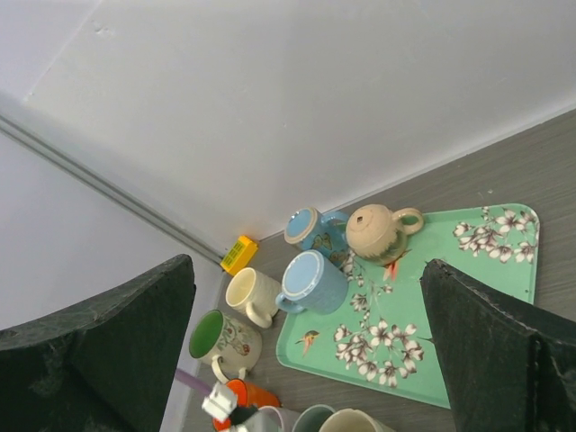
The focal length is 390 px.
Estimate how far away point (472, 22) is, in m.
0.568
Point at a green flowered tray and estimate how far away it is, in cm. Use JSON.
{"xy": [363, 346], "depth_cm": 64.0}
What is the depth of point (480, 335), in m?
0.099
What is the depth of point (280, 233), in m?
0.998
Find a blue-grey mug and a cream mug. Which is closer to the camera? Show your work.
Blue-grey mug: pixel (315, 283), depth: about 67.2 cm
Cream mug: pixel (254, 288), depth: about 79.5 cm
Comparison: 67.2 < 79.5
Closer to the camera: blue-grey mug
